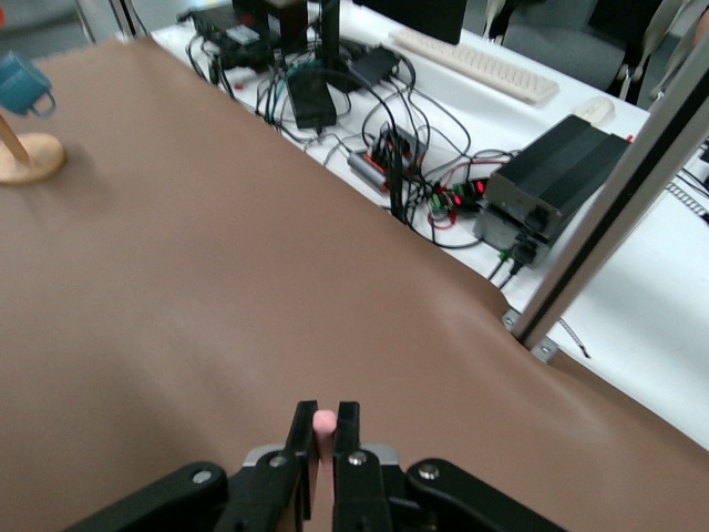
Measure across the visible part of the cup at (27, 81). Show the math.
Real size ≈ 8.4 cm
Edges: (27, 59), (27, 112)
Apparent size = 112 − 59 = 53 px
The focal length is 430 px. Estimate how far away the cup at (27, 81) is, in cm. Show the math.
Depth = focal length × real size / apparent size = 430 × 8.4 / 53 = 68.2 cm
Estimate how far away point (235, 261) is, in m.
0.651
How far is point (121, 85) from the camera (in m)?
0.939
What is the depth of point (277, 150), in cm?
81.9
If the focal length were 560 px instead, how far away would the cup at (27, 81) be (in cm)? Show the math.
Depth = focal length × real size / apparent size = 560 × 8.4 / 53 = 88.8 cm
